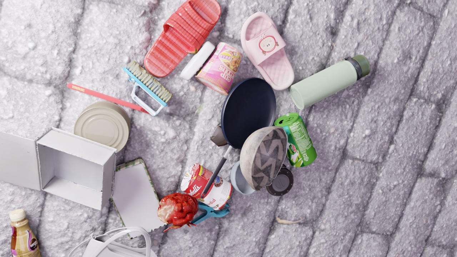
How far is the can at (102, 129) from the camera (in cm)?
80.8
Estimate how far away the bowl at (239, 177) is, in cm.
94.5
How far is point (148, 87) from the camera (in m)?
0.79
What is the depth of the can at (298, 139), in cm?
94.8
